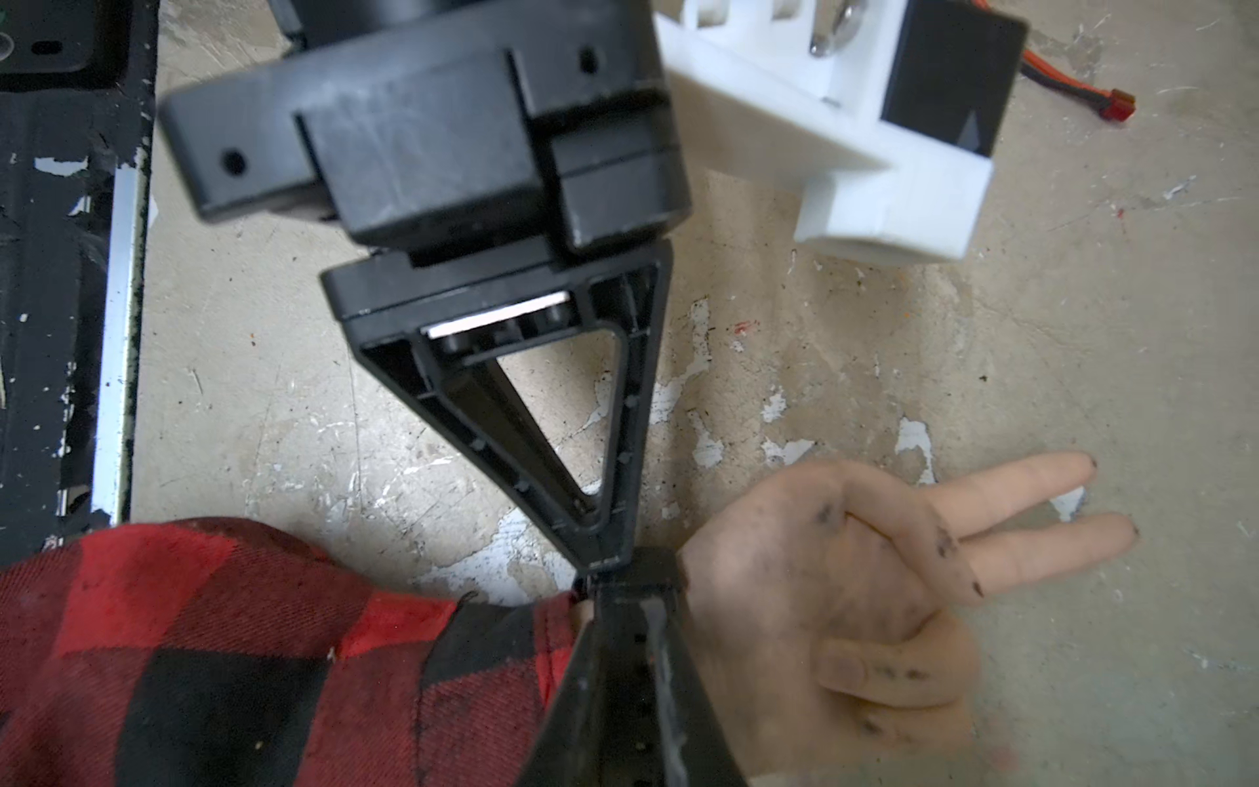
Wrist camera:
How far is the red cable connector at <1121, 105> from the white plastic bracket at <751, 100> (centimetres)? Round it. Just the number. 29
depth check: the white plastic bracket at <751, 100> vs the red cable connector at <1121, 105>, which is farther red cable connector
